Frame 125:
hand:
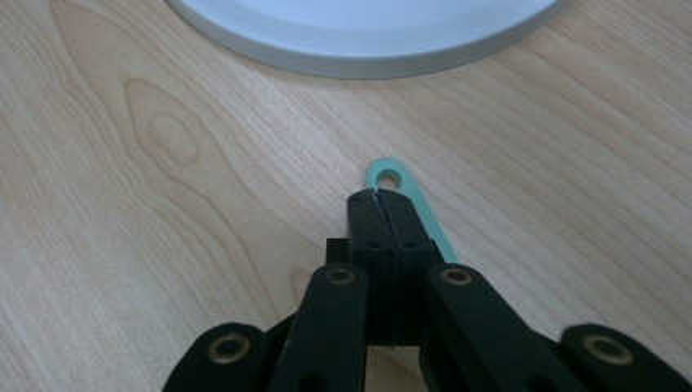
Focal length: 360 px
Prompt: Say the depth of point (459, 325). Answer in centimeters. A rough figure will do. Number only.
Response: 6

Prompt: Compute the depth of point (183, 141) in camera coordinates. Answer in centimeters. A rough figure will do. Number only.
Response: 13

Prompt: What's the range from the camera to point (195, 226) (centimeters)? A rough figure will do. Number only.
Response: 12

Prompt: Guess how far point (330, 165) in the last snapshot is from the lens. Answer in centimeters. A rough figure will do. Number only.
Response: 12

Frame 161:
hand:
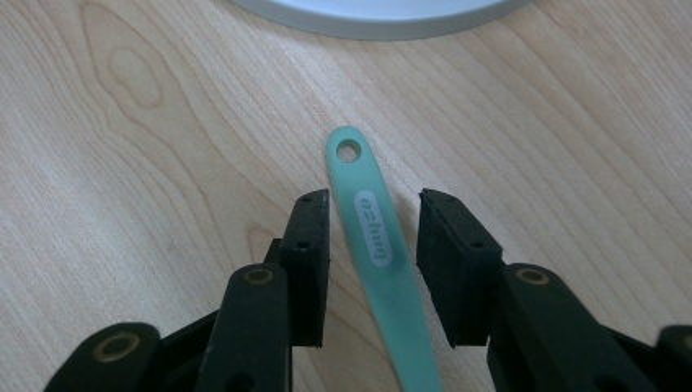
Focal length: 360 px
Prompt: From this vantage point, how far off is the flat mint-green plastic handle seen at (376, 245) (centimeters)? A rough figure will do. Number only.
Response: 12

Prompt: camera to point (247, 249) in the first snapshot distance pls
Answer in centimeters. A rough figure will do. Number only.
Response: 11

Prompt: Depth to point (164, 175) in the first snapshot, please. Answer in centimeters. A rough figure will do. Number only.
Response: 12

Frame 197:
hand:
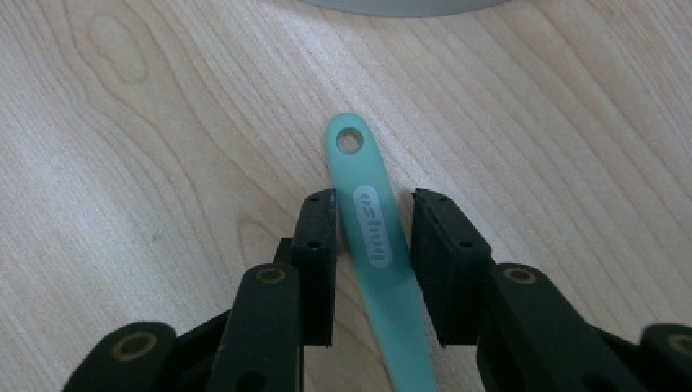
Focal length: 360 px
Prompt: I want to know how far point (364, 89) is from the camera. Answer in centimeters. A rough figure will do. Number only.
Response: 11

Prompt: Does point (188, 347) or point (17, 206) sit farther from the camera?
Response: point (17, 206)

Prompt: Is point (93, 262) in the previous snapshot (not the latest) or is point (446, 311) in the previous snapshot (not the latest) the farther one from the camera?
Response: point (93, 262) in the previous snapshot (not the latest)

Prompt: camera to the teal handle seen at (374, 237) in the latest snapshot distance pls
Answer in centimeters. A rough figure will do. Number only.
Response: 9

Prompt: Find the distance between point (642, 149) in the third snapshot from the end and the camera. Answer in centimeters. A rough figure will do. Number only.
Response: 12

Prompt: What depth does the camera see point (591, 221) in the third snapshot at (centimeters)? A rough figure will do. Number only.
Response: 11

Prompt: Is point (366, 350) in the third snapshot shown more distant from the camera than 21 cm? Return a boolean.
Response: false

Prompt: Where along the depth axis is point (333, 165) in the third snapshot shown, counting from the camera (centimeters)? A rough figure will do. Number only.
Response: 11

